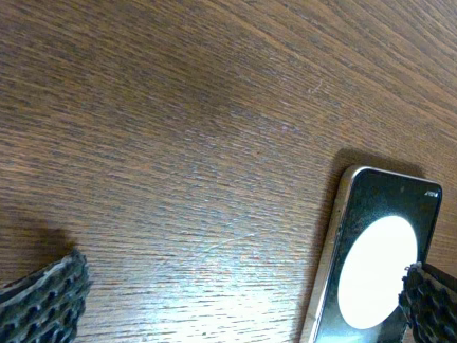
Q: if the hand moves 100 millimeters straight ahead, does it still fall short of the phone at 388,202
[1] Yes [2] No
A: 2
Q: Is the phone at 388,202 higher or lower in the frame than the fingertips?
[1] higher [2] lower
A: 1
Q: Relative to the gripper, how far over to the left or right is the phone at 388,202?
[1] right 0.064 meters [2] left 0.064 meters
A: 1
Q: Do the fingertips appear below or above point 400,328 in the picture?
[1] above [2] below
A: 1
